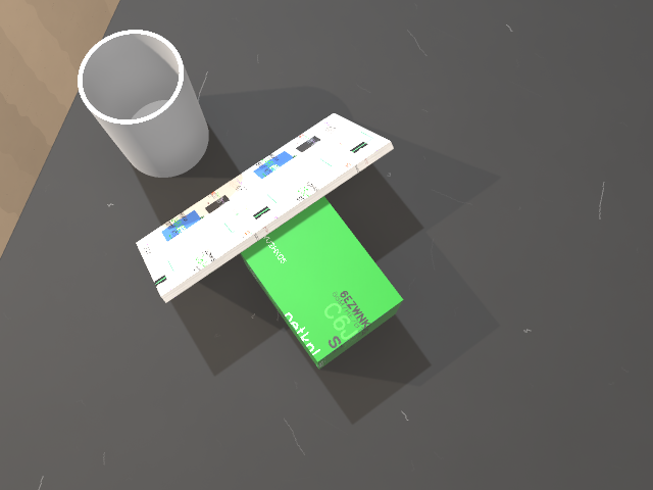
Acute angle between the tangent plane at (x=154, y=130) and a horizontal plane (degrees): 90
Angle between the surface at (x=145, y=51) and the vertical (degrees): 0
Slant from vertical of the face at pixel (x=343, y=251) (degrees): 90
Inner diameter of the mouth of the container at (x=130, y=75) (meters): 0.060
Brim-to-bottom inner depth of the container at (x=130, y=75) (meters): 0.085
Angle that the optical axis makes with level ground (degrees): 74
